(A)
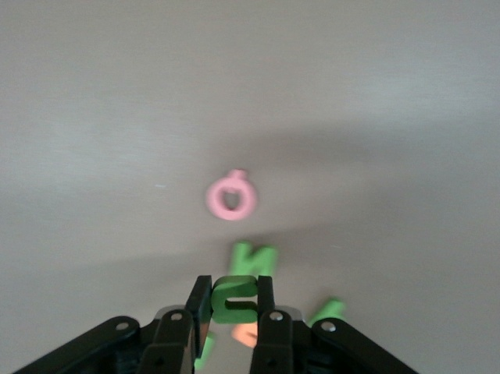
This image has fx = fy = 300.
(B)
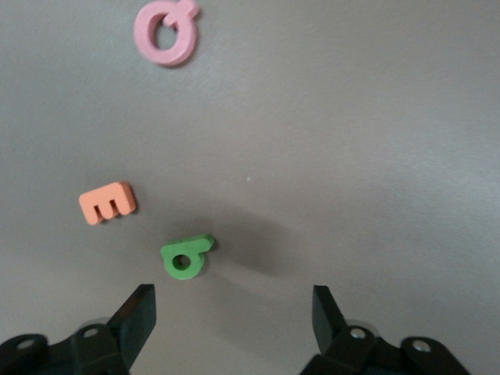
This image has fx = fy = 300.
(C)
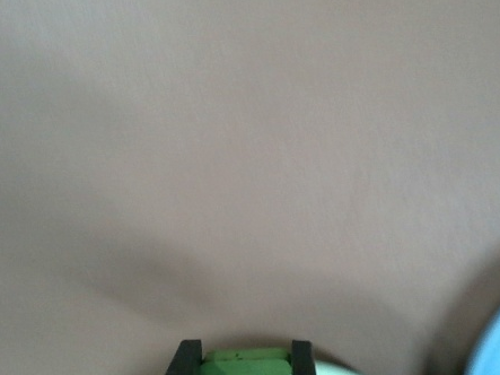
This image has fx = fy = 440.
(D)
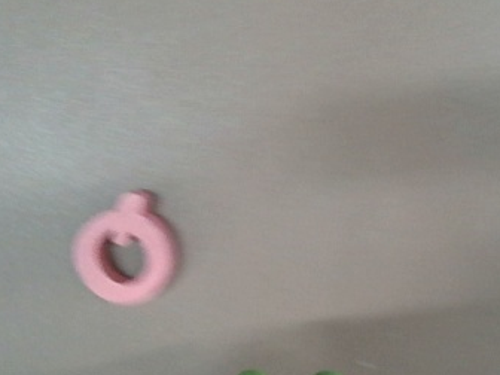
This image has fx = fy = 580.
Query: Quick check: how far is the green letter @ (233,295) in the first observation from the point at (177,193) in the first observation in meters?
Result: approximately 0.106 m
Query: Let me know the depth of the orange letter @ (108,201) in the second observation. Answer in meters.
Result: approximately 0.185 m
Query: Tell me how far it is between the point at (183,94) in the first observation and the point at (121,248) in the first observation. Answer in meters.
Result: approximately 0.128 m
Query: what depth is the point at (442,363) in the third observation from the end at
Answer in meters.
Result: approximately 0.091 m
